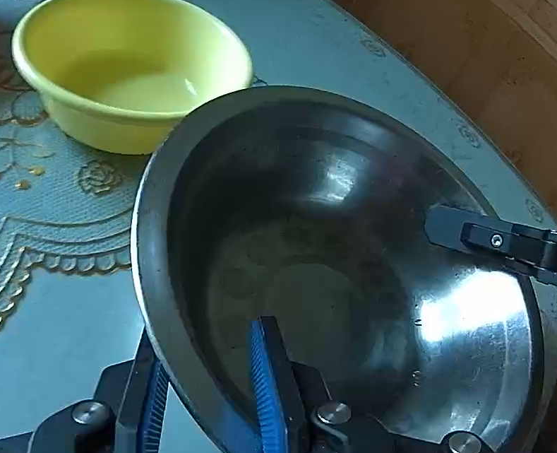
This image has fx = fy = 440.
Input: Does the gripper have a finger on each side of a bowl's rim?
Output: Yes, it does.
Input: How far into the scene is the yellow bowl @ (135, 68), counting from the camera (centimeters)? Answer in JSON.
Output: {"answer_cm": 22.1}
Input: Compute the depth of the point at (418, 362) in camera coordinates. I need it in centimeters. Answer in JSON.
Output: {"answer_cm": 18.0}
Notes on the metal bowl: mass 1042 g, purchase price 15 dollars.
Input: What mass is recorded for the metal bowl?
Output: 1042 g
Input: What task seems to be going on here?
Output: Gripping and tilting a metal bowl
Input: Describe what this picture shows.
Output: A black gripper is at the rim of a tilted, shiny metal bowl, with a yellow bowl behind it on a table with a decorative patterned covering.
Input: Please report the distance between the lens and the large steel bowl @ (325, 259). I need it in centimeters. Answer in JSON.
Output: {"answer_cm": 18.9}
